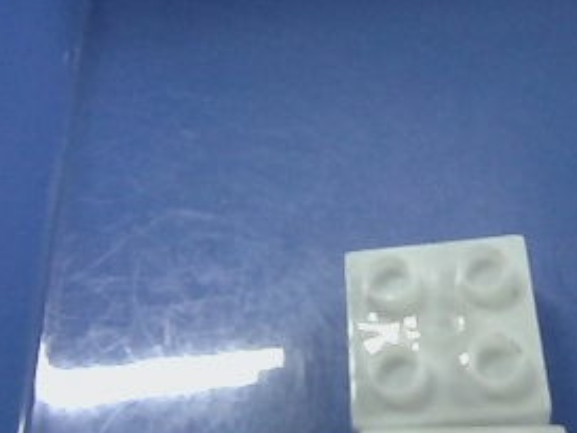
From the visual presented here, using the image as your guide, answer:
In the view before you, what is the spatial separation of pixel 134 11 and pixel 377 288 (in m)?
0.109

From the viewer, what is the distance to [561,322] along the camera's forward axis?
0.596 feet

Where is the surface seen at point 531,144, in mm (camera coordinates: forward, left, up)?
(202, -51, 15)

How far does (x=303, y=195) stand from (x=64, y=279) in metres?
0.051

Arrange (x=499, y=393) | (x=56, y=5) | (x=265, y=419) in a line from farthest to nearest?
(x=56, y=5)
(x=265, y=419)
(x=499, y=393)

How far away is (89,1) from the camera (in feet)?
0.808

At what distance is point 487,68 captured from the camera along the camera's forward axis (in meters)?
0.214

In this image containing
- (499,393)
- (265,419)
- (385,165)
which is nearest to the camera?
(499,393)

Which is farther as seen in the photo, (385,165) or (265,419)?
(385,165)

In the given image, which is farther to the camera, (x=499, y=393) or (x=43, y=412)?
(x=43, y=412)

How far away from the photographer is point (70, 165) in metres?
0.221

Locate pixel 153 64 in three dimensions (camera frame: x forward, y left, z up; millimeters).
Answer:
(232, 31, 36)

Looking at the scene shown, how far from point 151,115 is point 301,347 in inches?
2.67

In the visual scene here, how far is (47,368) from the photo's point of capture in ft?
0.645

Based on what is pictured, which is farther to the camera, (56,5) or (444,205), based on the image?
(56,5)

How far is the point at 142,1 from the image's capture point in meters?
0.243

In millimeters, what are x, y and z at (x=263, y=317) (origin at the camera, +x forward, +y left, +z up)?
(194, 5, -20)

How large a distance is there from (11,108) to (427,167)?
0.296ft

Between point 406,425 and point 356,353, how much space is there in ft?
0.048

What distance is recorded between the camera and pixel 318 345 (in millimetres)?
188

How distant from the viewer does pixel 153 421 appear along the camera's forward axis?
18.7cm

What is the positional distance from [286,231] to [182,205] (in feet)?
0.078

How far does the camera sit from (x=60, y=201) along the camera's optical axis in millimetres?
216
